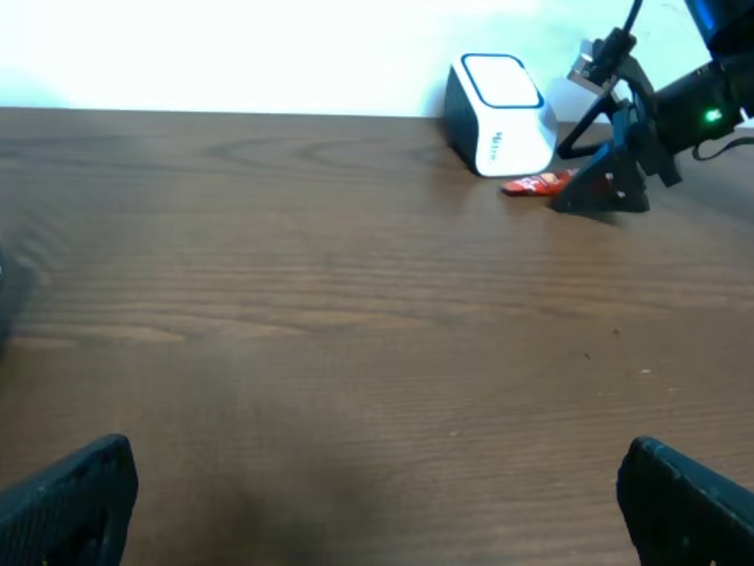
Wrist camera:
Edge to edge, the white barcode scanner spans eleven centimetres.
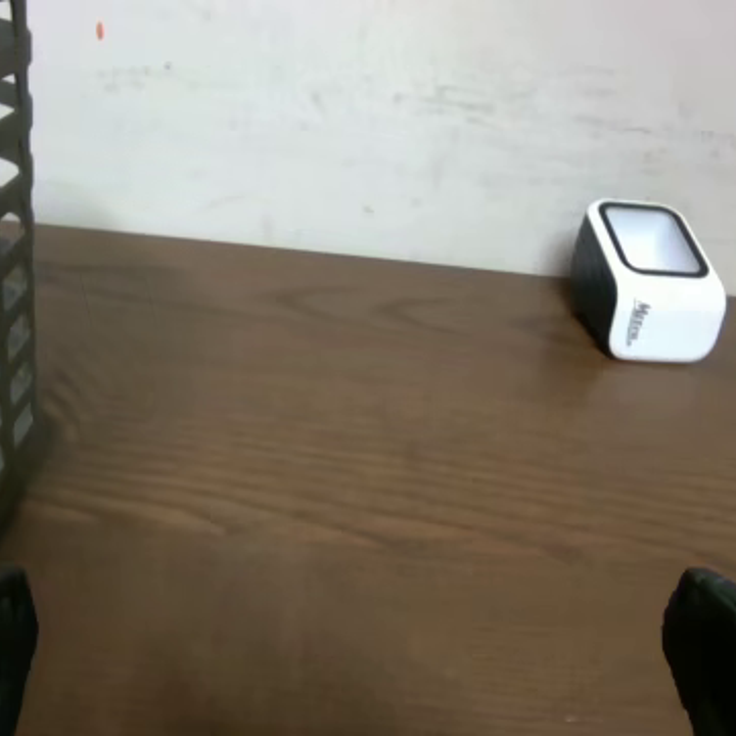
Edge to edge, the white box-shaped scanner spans eleven centimetres.
